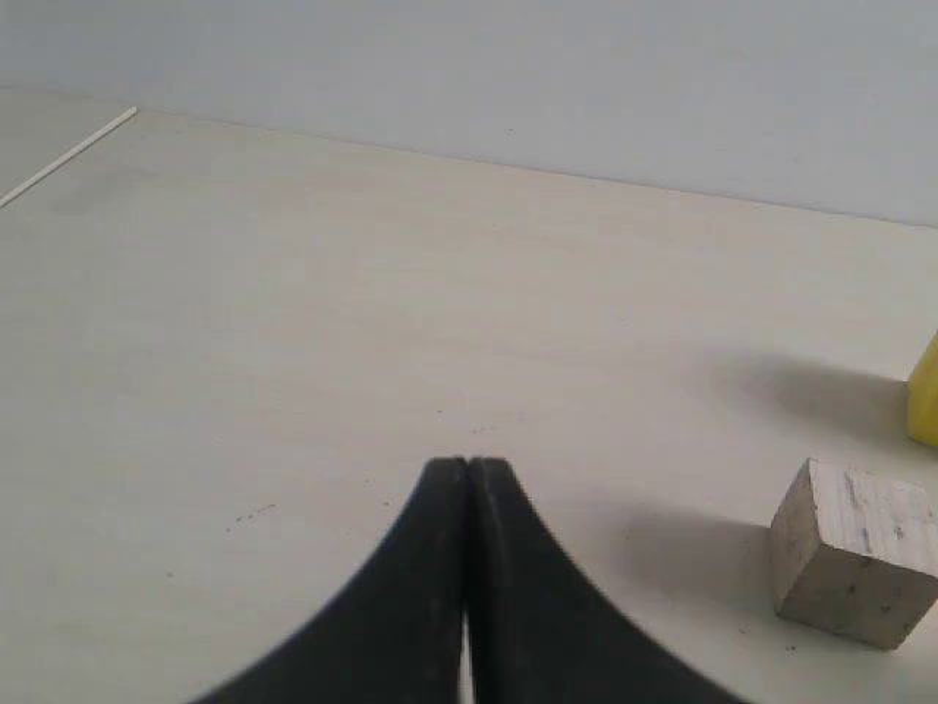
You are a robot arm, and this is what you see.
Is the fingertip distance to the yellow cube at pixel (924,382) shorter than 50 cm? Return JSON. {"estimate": true}
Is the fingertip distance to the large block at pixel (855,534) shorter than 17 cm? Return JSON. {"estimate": false}
